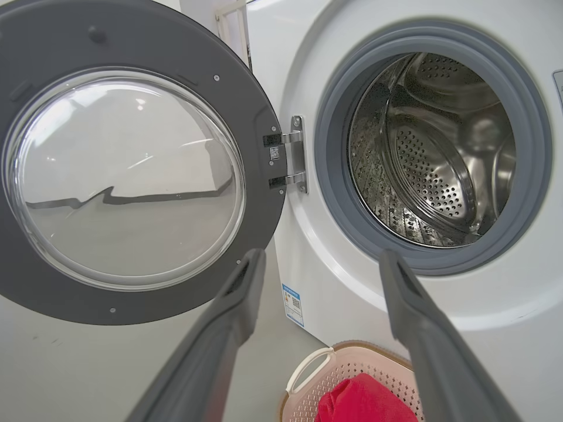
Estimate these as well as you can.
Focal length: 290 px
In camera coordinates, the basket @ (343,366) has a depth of 54 cm.
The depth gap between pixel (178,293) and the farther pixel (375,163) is 30 cm.
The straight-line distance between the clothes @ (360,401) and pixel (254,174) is 43 cm.
